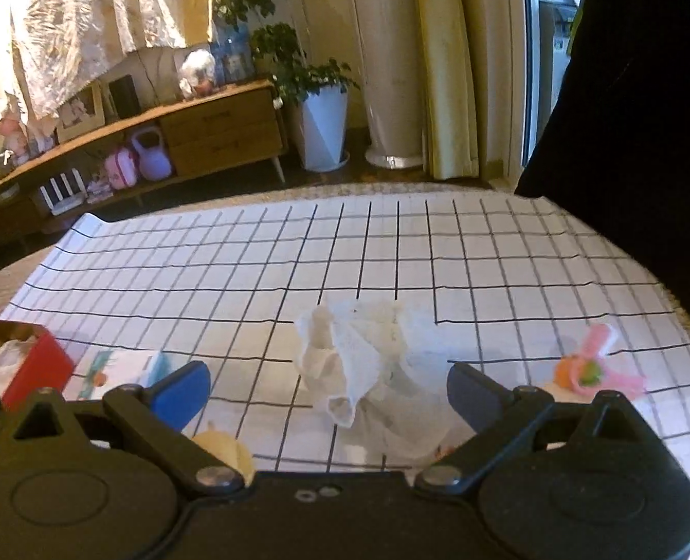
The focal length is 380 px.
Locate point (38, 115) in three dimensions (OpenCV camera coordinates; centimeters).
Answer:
(-158.1, -86.0, 136.7)

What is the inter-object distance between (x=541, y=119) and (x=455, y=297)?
1401 millimetres

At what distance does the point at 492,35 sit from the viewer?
3.753ft

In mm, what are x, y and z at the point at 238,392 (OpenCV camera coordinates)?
(-90, 96, 307)

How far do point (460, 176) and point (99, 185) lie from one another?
67.58 inches

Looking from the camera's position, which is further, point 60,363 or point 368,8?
point 368,8

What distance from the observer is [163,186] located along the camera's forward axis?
1627 mm

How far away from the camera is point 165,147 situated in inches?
60.38

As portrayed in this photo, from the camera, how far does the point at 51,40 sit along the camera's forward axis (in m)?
1.191

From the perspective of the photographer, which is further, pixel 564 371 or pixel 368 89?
pixel 368 89

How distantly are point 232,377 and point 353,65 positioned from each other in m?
1.681

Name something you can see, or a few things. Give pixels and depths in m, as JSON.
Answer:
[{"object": "white cloth", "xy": [365, 353], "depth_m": 0.258}, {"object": "checked tablecloth", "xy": [288, 256], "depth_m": 0.452}, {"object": "red box", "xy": [25, 369], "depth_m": 0.273}, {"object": "duck", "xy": [226, 446], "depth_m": 0.232}]

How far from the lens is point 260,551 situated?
0.041 meters

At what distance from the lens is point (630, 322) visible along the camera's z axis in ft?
0.980

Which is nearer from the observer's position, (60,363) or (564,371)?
(564,371)

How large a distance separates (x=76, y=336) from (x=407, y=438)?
0.401 meters

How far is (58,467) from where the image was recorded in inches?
1.86

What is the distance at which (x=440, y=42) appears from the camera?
121.7 cm
